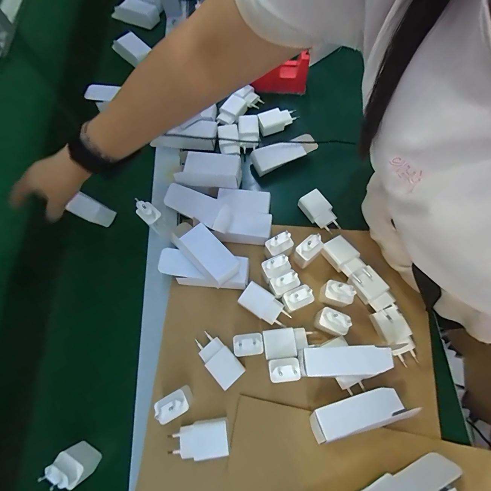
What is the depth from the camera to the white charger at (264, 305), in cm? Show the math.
Edge pixels: (240, 295), (279, 323)
True size parallel to the image plane: about 7.3 cm
Size in the image = sqrt((279 - 240)^2 + (323 - 295)^2) = 48 px
Focal length: about 270 px
Depth = focal length * true size / size in the image = 270 * 7.3 / 48 = 41.1 cm
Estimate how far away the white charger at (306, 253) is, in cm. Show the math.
Edge pixels: (320, 235), (294, 262)
True size parallel to the image plane: about 5.7 cm
Size in the image = sqrt((320 - 294)^2 + (262 - 235)^2) = 37 px
Depth = focal length * true size / size in the image = 270 * 5.7 / 37 = 41.6 cm
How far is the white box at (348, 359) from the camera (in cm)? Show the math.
Edge pixels: (303, 361), (393, 361)
True size parallel to the image plane: about 11.5 cm
Size in the image = 393 - 303 = 90 px
Depth = focal length * true size / size in the image = 270 * 11.5 / 90 = 34.5 cm
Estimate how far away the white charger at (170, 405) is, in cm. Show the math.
Edge pixels: (154, 417), (191, 393)
True size parallel to the image plane: about 5.7 cm
Size in the image = sqrt((191 - 154)^2 + (417 - 393)^2) = 44 px
Depth = focal length * true size / size in the image = 270 * 5.7 / 44 = 35.0 cm
